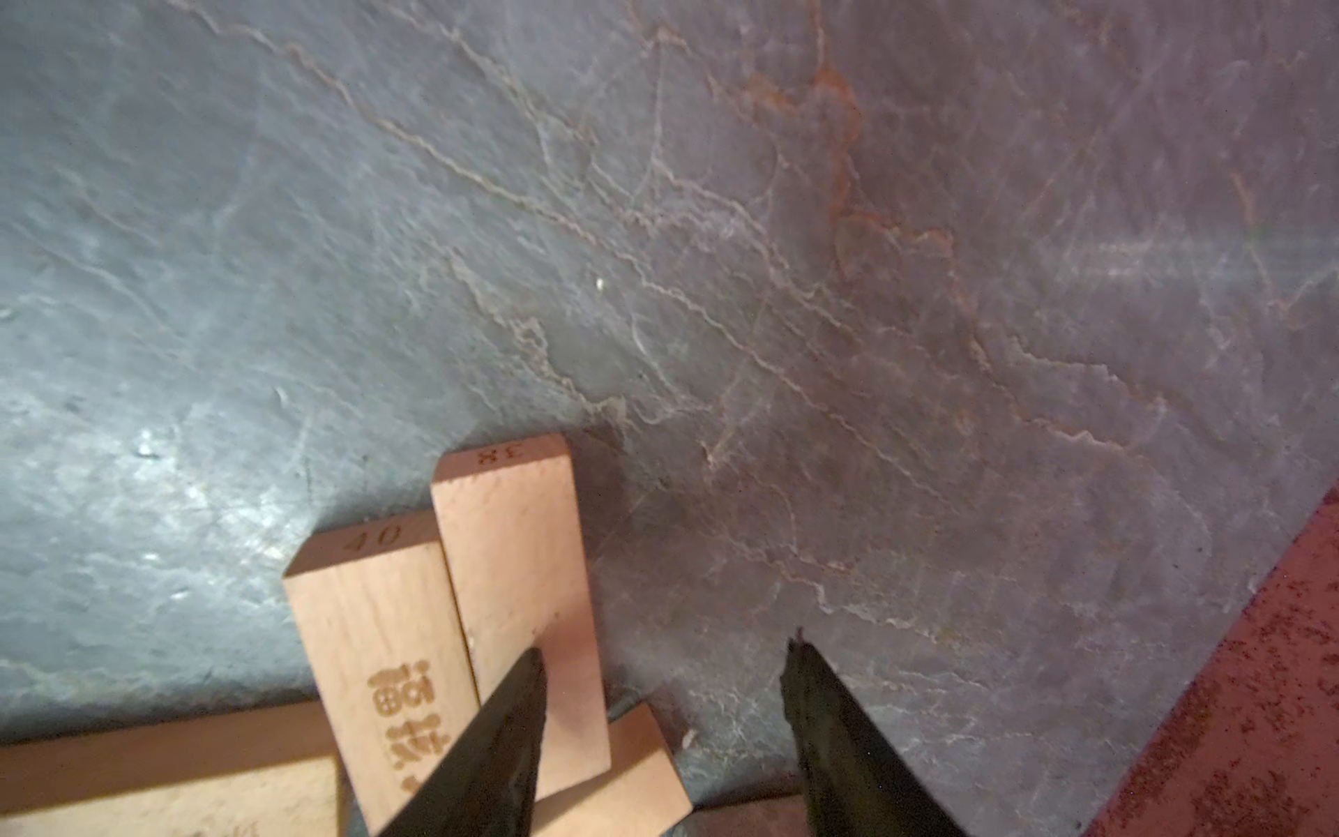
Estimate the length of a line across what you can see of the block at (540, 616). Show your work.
True span ~ 2.5 cm
Edges: (465, 631), (591, 607)
Span in the image = sqrt((591 - 465)**2 + (631 - 607)**2) = 128 px
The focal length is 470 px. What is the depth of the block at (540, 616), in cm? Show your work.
Depth = focal length * true span / span in the image = 470 * 2.5 / 128 = 9.2 cm
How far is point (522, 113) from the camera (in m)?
0.086
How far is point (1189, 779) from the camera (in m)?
0.260
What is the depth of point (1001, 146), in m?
0.125
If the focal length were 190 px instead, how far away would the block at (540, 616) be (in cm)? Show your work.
Depth = focal length * true span / span in the image = 190 * 2.5 / 128 = 3.7 cm
